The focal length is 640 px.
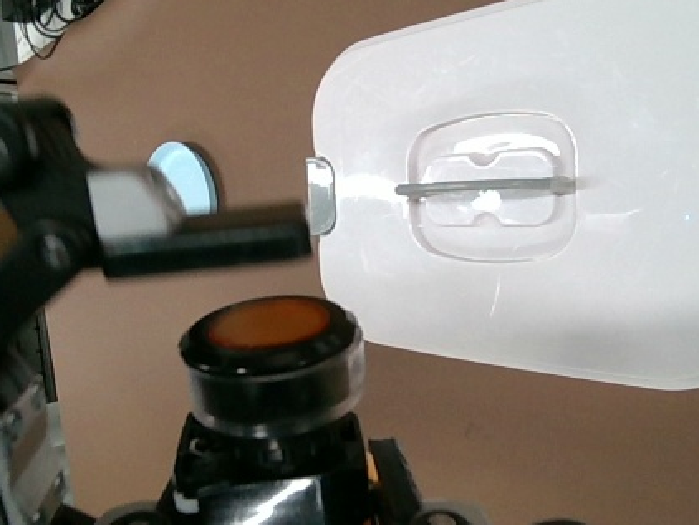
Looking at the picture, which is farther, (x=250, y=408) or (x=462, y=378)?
(x=462, y=378)

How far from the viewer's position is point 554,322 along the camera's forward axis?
407 millimetres

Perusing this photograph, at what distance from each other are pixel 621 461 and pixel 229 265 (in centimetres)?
49.7

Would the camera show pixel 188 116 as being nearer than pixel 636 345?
No

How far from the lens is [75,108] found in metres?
1.13

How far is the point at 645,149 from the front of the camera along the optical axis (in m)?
0.36

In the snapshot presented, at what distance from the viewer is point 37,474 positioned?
0.17 metres

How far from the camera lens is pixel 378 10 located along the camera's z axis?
0.65 meters

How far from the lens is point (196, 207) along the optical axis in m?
0.87

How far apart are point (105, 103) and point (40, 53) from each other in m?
0.28

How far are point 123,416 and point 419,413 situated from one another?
68.1 centimetres

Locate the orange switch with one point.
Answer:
(272,353)

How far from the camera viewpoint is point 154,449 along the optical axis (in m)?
1.08

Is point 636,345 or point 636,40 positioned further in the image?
point 636,345

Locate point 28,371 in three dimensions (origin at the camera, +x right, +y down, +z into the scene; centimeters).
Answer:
(-8.2, 2.8, 16.3)

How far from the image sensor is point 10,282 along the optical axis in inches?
5.45

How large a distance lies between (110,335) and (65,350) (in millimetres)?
212

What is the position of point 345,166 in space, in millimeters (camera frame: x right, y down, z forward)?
(-3, -76, 502)
